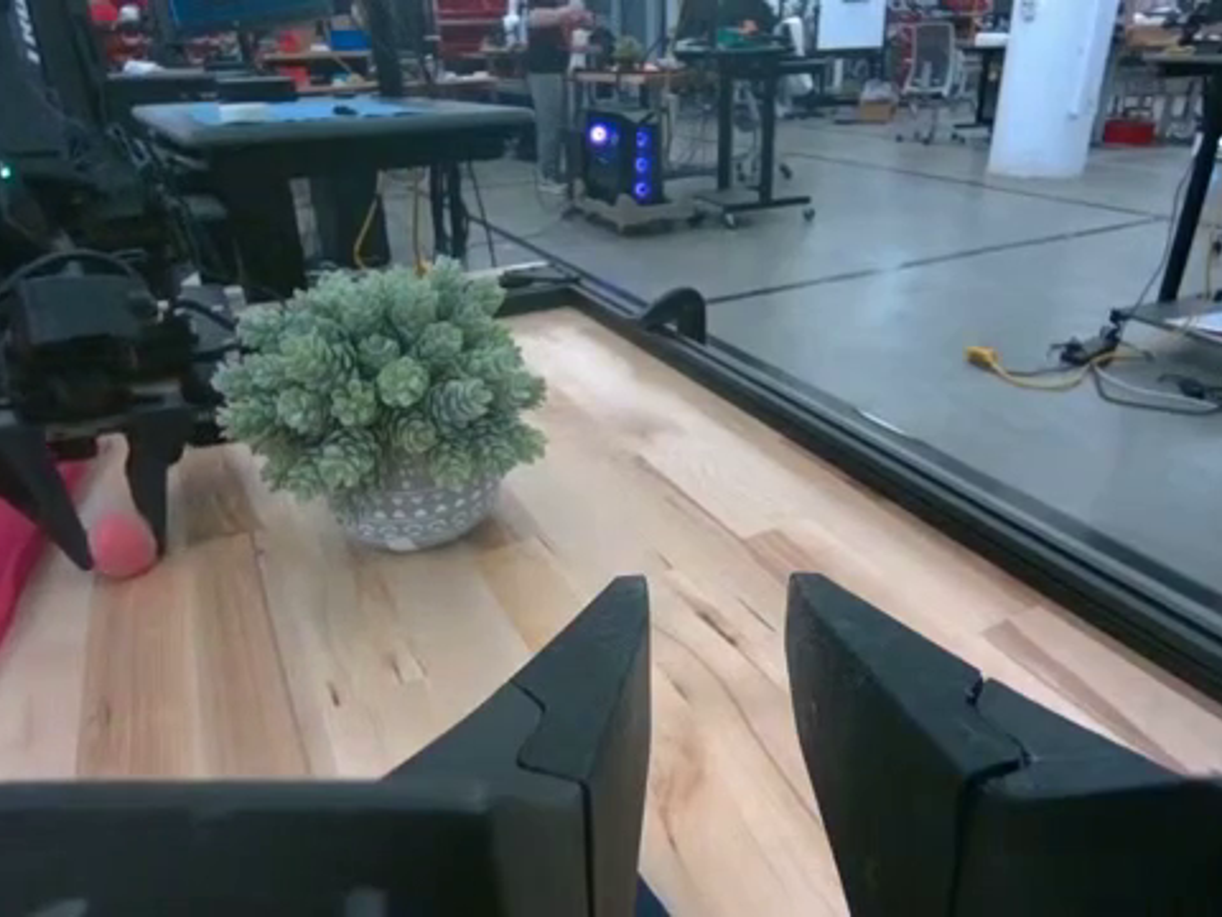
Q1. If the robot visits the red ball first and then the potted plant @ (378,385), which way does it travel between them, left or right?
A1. right

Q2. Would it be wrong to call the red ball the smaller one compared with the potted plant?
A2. no

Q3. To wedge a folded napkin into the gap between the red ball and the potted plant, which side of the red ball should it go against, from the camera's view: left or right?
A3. right

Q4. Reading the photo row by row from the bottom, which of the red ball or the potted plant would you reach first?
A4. the red ball

